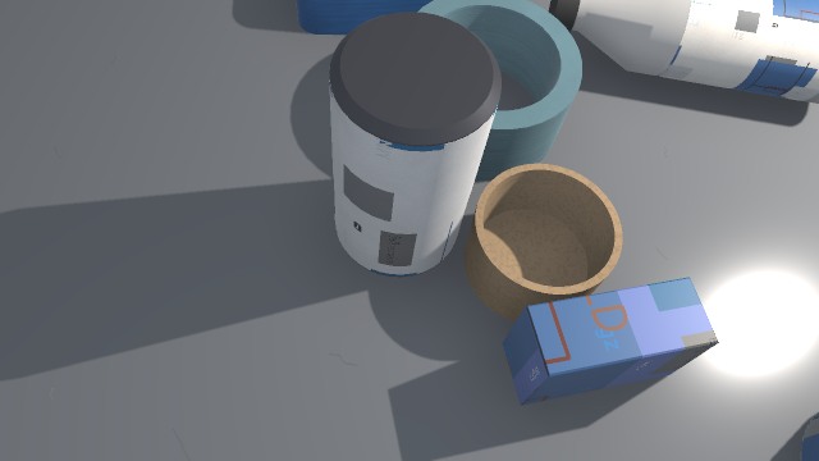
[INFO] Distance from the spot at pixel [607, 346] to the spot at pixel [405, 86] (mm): 137
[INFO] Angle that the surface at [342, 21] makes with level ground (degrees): 90
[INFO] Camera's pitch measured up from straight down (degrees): 29
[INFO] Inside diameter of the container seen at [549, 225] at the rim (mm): 64
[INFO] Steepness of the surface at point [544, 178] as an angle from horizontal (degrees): 89
